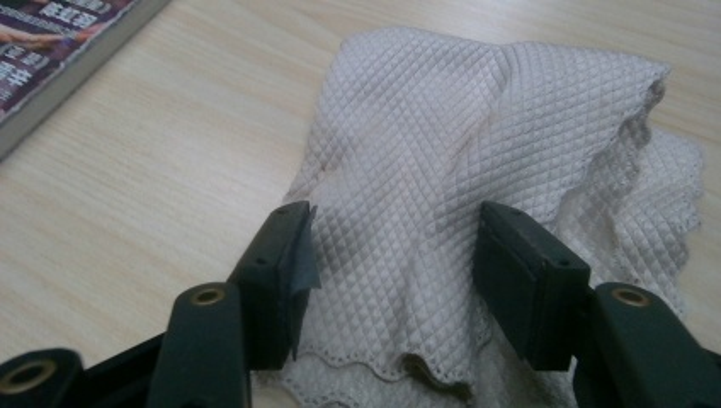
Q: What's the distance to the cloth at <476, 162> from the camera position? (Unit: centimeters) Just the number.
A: 9.5
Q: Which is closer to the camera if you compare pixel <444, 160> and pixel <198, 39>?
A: pixel <444, 160>
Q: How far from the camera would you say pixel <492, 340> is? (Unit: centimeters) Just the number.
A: 8.6
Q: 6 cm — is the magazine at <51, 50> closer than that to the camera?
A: No
